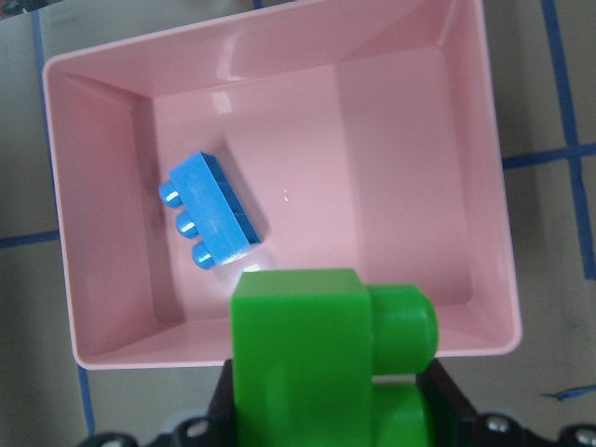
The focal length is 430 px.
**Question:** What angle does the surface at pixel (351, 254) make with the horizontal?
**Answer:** Approximately 0°.

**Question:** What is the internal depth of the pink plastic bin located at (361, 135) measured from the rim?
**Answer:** Approximately 10 cm.

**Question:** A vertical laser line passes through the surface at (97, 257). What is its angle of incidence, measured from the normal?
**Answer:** Approximately 86°.

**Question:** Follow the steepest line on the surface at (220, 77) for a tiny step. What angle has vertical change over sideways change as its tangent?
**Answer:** Approximately 86°.

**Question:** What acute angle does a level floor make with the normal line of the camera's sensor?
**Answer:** Approximately 78°.

